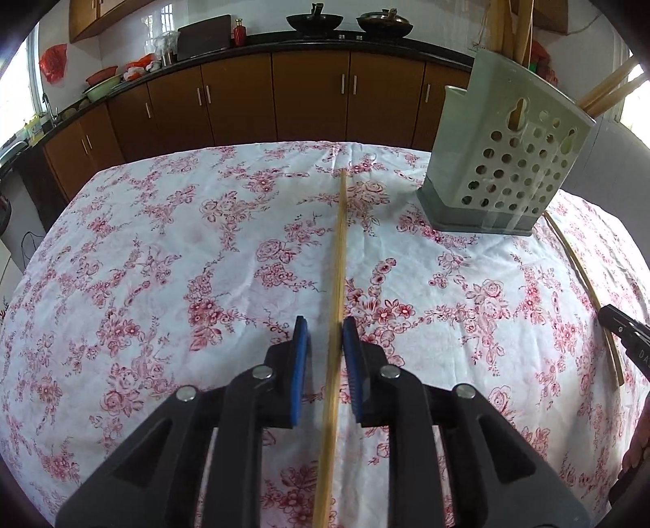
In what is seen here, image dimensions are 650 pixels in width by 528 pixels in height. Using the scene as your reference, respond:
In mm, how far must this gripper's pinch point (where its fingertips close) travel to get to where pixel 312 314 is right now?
11

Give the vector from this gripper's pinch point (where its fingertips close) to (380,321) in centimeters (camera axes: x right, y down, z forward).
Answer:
(3.2, -0.4, 0.3)

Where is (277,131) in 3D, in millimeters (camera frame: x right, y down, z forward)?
(-249, -719, 1195)

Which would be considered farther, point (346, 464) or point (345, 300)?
point (345, 300)

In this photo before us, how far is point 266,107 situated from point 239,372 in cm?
132.3

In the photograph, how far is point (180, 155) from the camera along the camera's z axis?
267 mm

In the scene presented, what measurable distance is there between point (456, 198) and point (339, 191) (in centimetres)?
9.9

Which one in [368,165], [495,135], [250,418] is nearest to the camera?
[250,418]

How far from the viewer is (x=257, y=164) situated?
240mm

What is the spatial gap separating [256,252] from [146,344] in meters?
0.096

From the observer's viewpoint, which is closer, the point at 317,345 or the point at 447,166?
the point at 317,345

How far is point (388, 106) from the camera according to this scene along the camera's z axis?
1064mm

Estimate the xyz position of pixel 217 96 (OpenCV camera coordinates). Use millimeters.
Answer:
(-552, -885, 1001)

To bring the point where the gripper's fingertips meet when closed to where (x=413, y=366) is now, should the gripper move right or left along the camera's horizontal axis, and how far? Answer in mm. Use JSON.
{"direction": "right", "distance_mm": 47}

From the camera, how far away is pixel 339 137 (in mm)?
1225

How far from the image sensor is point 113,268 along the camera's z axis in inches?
5.91

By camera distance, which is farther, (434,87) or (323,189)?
(434,87)

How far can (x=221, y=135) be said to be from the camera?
1.192m

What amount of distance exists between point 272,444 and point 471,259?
177mm

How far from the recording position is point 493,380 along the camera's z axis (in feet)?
0.353

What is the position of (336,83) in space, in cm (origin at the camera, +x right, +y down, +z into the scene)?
(6.4, -88.7, 98.8)

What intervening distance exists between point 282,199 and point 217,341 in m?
0.126

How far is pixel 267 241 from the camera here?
0.558ft

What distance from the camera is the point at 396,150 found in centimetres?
27.1

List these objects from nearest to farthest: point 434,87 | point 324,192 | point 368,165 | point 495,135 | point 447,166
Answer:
point 495,135 → point 447,166 → point 324,192 → point 368,165 → point 434,87

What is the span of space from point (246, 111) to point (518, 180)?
4.350 ft

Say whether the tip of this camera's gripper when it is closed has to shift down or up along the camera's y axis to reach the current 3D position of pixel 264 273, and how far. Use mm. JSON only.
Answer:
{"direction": "up", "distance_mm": 30}
